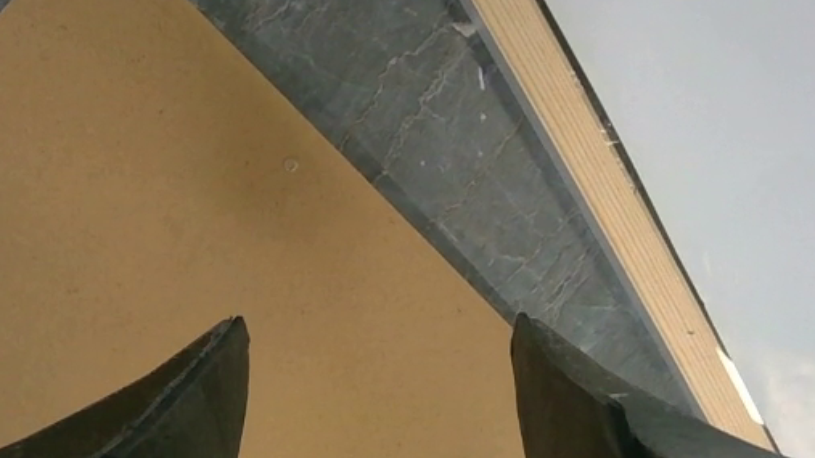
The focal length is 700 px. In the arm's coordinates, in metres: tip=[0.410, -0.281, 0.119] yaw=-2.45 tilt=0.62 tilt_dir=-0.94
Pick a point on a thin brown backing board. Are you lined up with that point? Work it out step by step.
Thin brown backing board: at (102, 201)
Going straight down, the gripper lands at: (371, 234)
Error right in the image ≈ -0.085 m
Error up in the image ≈ 0.015 m
Image right, in the arm's axes = (cos(yaw), sin(yaw)) = (cos(-2.45), sin(-2.45)) = (-0.770, -0.638)
Image up, in the arm's axes = (-sin(yaw), cos(yaw)) = (0.638, -0.770)
Move = error right * image right + error up * image up = -0.085 * (-0.770, -0.638) + 0.015 * (0.638, -0.770) = (0.075, 0.043) m
New position = tip + move = (0.410, -0.281) + (0.075, 0.043) = (0.485, -0.238) m
Distance to move = sqrt(0.075^2 + 0.043^2) = 0.086 m
Lined up (within 0.02 m)? 0.086 >= 0.02, so no
